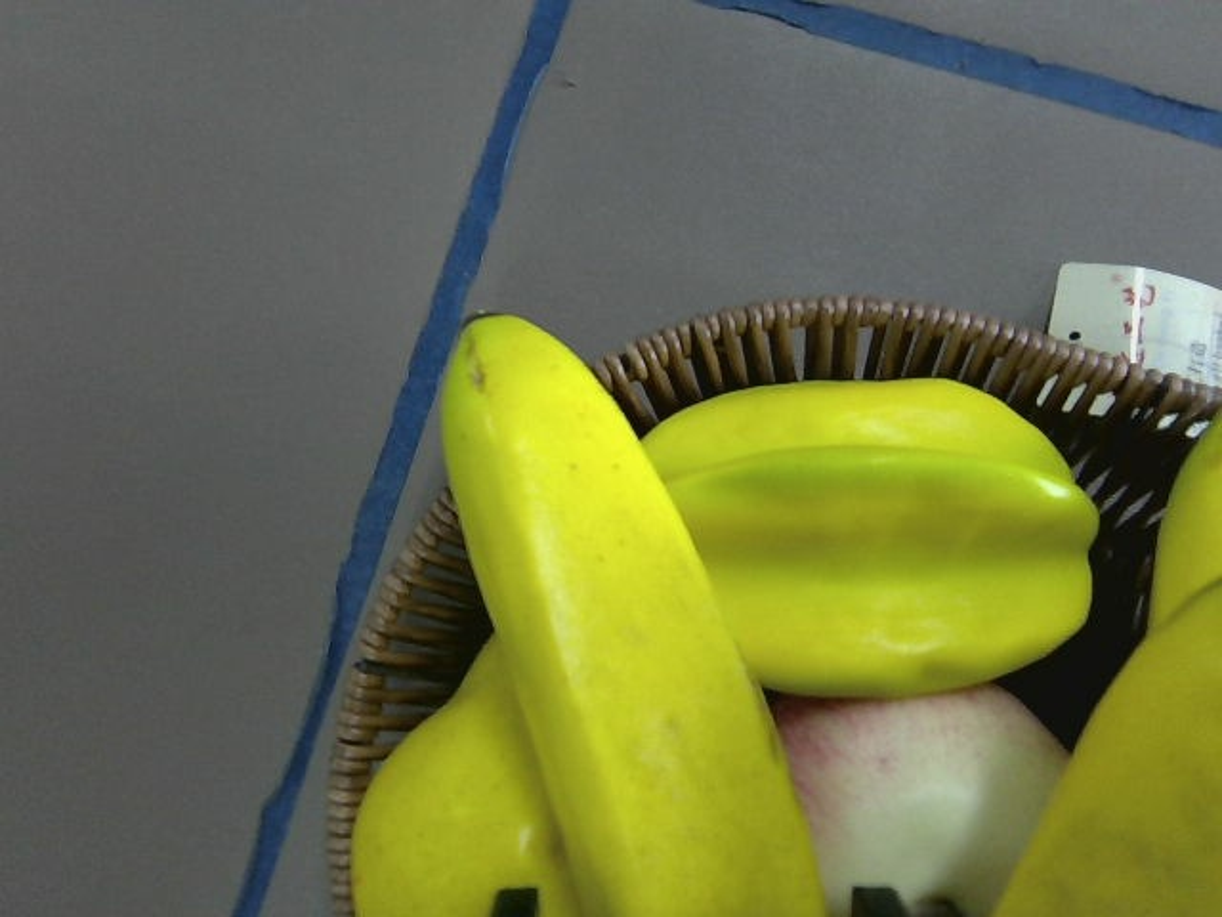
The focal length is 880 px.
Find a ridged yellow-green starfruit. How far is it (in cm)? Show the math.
Location: (879, 535)
Edge pixels: (869, 383), (876, 697)
Size in the image = sqrt((876 - 869)**2 + (697 - 383)**2) = 314 px
Physical size ~ 6.5 cm
Distance = focal length * physical size / size in the image = 880 * 6.5 / 314 = 18.2 cm
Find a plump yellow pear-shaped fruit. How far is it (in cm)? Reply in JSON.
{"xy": [430, 841], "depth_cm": 16.0}
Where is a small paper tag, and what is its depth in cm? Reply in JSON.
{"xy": [1146, 318], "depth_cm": 22.8}
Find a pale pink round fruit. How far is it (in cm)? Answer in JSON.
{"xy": [917, 784], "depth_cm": 16.0}
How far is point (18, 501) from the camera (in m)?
0.256
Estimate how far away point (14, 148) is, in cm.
26.1
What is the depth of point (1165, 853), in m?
0.116
